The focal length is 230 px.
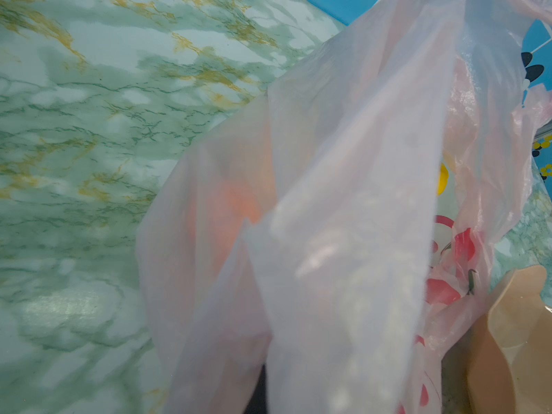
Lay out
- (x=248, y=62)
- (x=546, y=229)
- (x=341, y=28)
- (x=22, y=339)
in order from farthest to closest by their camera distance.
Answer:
(x=546, y=229), (x=341, y=28), (x=248, y=62), (x=22, y=339)

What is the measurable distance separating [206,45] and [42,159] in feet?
0.54

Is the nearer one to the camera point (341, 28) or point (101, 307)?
point (101, 307)

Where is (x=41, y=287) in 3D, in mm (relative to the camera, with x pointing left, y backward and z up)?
(129, -139, -41)

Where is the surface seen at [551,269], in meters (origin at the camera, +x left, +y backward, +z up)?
(-0.531, -0.421, -0.115)

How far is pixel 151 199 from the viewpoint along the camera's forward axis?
0.17m

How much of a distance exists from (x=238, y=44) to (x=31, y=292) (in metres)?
0.25

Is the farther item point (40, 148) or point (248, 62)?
point (248, 62)

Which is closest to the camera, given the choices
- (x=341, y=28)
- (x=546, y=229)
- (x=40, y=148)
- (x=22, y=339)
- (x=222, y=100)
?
(x=22, y=339)

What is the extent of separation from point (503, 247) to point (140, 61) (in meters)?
0.55

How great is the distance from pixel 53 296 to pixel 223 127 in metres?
0.15

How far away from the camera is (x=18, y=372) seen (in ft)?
0.42

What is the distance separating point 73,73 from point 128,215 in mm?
108

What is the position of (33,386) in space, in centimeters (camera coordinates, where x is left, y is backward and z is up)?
(12.0, -13.0, -8.3)

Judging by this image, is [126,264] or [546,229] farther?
[546,229]

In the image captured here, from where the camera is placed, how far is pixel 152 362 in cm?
15.0

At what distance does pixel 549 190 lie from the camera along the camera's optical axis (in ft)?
1.88

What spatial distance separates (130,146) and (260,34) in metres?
0.19

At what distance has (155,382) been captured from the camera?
0.15 meters

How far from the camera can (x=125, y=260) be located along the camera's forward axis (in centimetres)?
15.8

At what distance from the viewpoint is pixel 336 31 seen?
333 mm

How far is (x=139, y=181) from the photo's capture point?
17.3 centimetres

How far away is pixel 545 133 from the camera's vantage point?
580 millimetres
